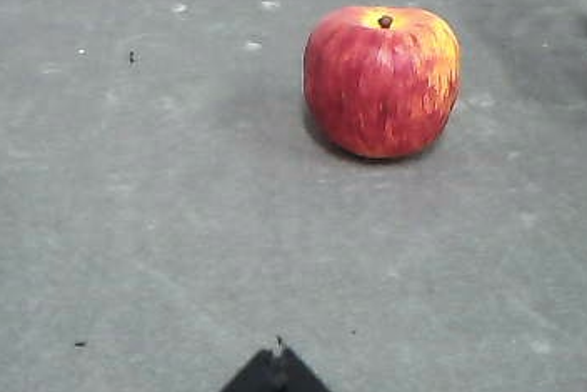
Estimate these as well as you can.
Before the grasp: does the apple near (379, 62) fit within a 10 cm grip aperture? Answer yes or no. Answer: Yes.
